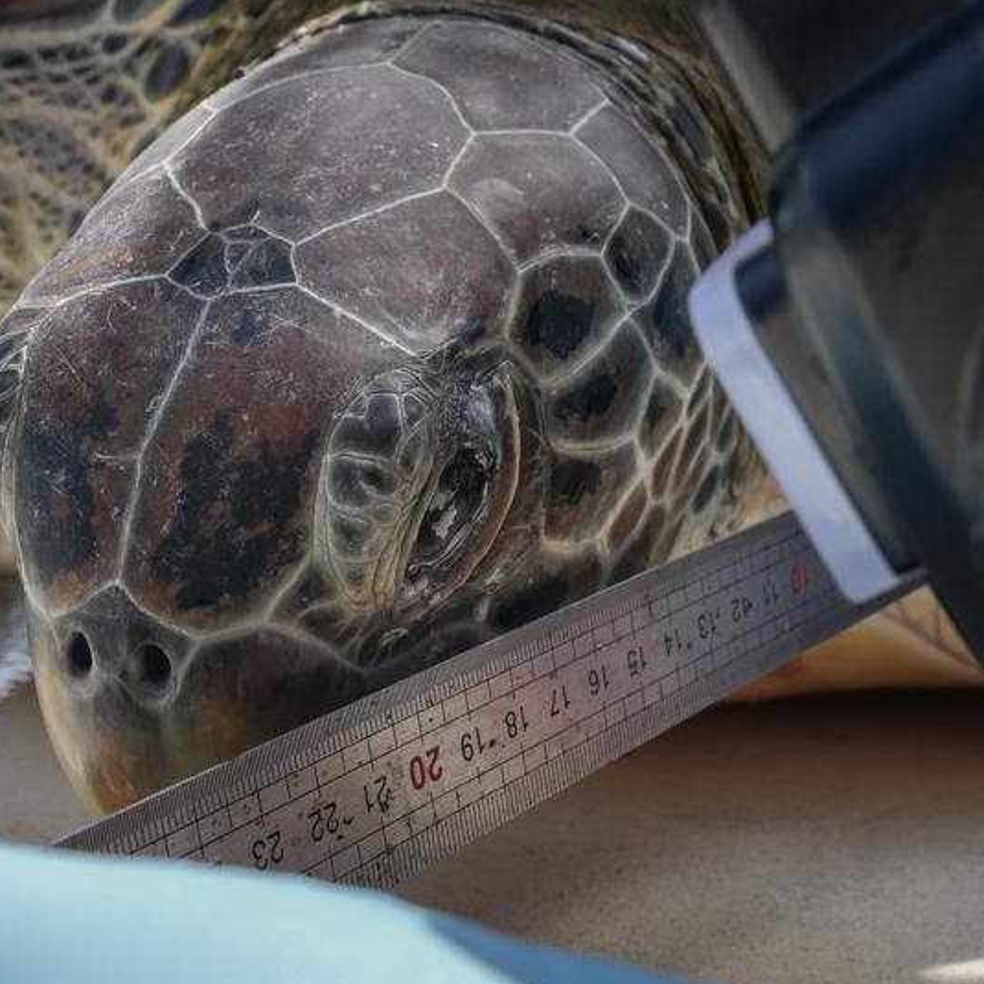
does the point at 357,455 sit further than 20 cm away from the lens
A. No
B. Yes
B. Yes
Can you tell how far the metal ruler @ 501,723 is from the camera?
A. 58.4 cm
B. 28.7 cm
B. 28.7 cm
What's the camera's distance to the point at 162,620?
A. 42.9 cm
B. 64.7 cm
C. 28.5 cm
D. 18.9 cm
C. 28.5 cm
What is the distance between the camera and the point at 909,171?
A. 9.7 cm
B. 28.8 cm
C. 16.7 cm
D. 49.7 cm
C. 16.7 cm
